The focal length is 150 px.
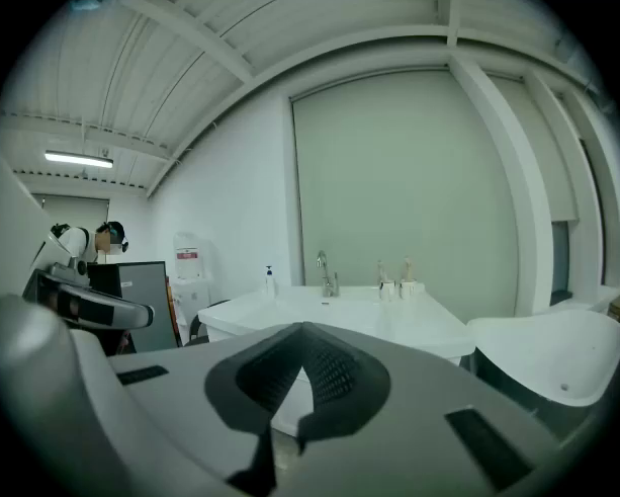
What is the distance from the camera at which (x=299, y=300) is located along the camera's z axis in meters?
0.830

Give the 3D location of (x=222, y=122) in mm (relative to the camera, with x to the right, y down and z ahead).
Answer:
(-1021, -1468, 1326)

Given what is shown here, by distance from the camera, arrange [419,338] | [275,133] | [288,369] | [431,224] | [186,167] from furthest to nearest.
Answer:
1. [186,167]
2. [275,133]
3. [431,224]
4. [419,338]
5. [288,369]

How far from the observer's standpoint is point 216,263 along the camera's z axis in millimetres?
1283

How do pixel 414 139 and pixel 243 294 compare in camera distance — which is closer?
pixel 414 139

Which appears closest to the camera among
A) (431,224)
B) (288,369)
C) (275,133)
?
(288,369)

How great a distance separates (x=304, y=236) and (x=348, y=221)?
0.325 meters

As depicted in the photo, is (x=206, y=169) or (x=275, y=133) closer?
(x=275, y=133)

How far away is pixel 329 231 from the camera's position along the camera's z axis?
3.357 ft

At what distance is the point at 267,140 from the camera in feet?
3.410

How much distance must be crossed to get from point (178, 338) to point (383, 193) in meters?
2.284

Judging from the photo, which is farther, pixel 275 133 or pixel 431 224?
pixel 275 133

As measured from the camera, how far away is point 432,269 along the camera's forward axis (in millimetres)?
769

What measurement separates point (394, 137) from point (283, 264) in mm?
1155

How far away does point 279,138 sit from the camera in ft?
3.273

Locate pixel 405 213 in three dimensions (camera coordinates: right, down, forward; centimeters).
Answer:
(57.7, -21.4, 83.1)

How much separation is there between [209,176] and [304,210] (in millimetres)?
1157

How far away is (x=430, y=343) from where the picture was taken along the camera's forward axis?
29.2 centimetres

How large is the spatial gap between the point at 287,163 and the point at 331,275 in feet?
2.837

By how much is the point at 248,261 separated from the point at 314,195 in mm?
694

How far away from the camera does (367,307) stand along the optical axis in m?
0.684

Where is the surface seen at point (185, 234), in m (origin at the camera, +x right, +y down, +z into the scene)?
(-1.194, -0.135, 1.220)

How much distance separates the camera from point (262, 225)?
1050 mm
